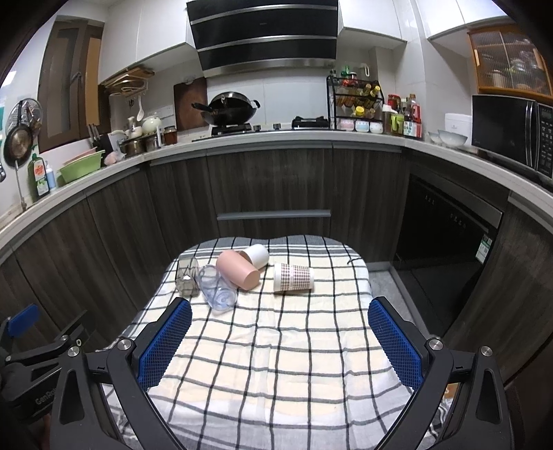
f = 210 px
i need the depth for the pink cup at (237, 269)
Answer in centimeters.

Approx. 50.6 cm

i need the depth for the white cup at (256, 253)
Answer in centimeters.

Approx. 56.7 cm

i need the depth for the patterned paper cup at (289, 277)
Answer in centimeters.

Approx. 47.9 cm

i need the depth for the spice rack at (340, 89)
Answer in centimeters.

Approx. 105.3 cm

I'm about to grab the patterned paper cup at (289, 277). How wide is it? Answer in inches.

Approx. 2.3 in

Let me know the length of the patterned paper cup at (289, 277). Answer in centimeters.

Approx. 9.3 cm

